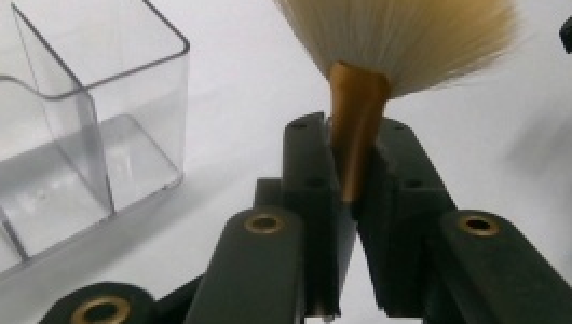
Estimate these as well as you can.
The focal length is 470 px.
### Which is farther away in this picture, point (150, 135) or point (419, 27)?
point (150, 135)

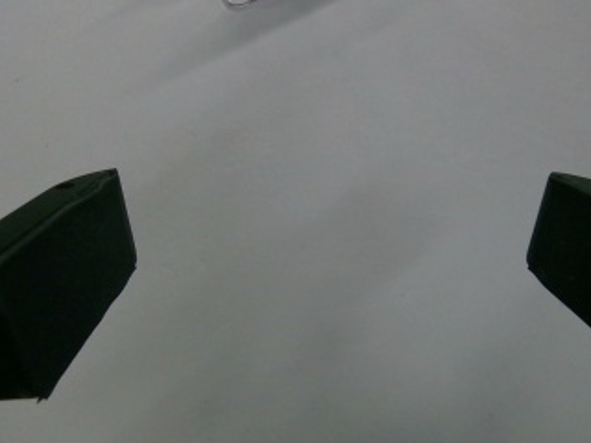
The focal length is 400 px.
### Which is farther away in this picture, point (85, 45) or point (370, 408)?
point (85, 45)

